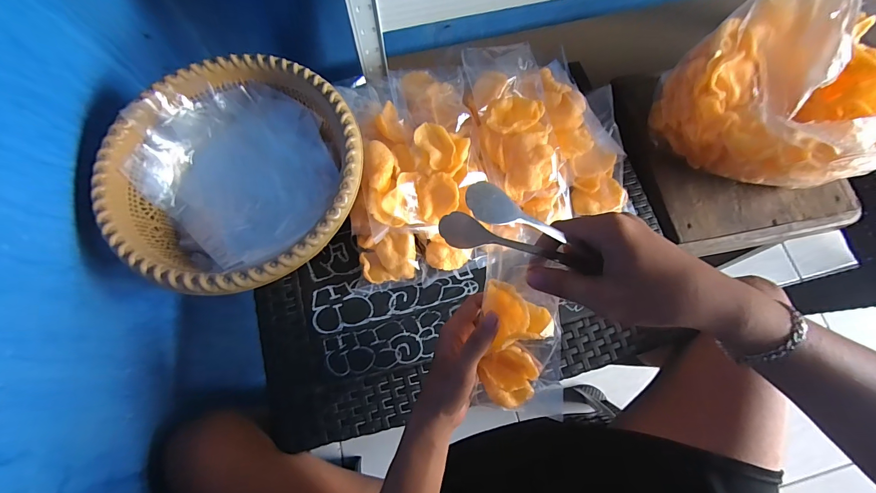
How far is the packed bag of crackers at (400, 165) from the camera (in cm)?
43.4
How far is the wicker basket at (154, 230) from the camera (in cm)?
44.1
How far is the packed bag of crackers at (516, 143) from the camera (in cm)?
44.7
